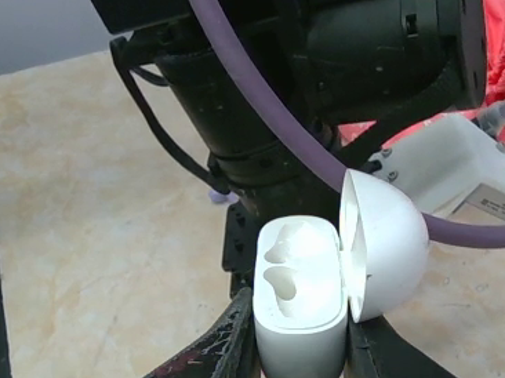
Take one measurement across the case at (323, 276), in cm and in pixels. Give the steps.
Physical span ≈ 4.7 cm
Opposite edges: (259, 349), (400, 190)
Span in the image = √((400 - 259)² + (349 - 190)²) = 213 px
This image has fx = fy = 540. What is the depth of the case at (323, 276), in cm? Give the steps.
Distance = focal length · physical span / span in the image = 540 · 4.7 / 213 = 11.9 cm
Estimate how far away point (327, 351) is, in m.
0.113
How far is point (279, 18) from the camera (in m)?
0.182
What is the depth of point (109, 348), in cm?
35.9
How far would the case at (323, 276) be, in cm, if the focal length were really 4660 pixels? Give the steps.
Distance = focal length · physical span / span in the image = 4660 · 4.7 / 213 = 102.8 cm
